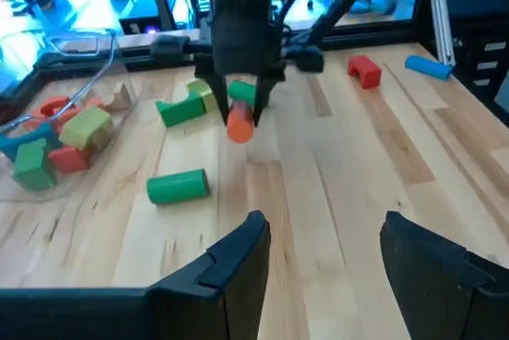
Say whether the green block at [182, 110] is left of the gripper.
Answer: yes
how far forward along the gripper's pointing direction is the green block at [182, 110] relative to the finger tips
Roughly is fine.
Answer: approximately 14in
